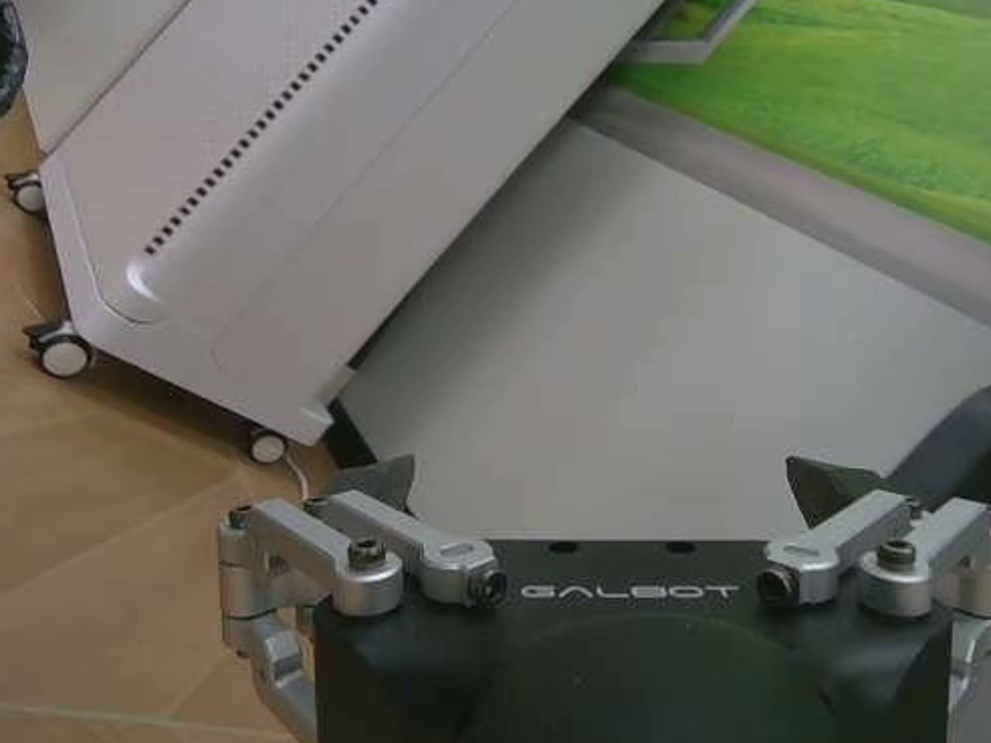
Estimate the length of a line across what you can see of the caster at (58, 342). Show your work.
True size ≈ 6.0 cm
Edges: (50, 324), (73, 375)
Size in the image = √((73 − 50)² + (375 − 324)²) = 56 px
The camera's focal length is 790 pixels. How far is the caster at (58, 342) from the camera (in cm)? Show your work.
Distance from the camera = focal length × true size / size in the image = 790 × 6.0 / 56 = 84.6 cm
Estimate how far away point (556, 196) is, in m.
1.295
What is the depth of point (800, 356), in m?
0.923
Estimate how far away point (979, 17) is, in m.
1.021
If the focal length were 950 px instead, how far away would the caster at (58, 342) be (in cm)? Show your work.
Distance from the camera = focal length × true size / size in the image = 950 × 6.0 / 56 = 101.8 cm
